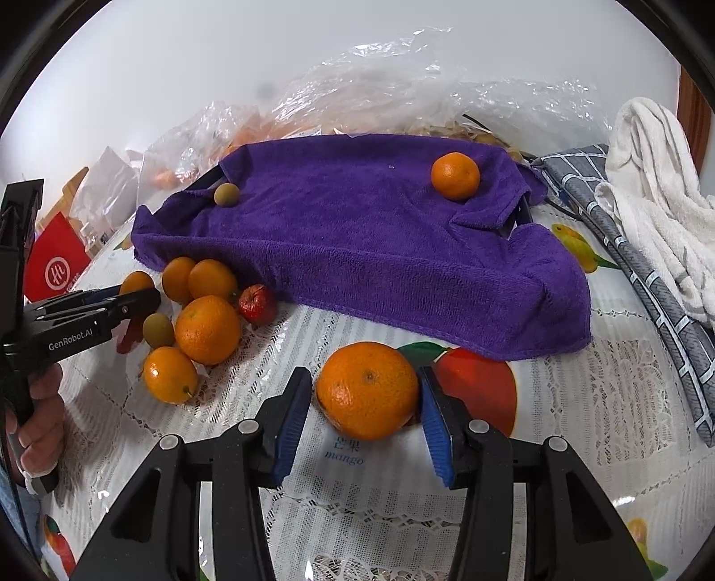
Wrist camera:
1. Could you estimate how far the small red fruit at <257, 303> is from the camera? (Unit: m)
0.145 meters
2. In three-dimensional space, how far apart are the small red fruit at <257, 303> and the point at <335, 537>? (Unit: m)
0.123 meters
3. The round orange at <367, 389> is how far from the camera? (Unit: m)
0.096 meters
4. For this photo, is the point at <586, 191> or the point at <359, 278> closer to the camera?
The point at <359, 278>
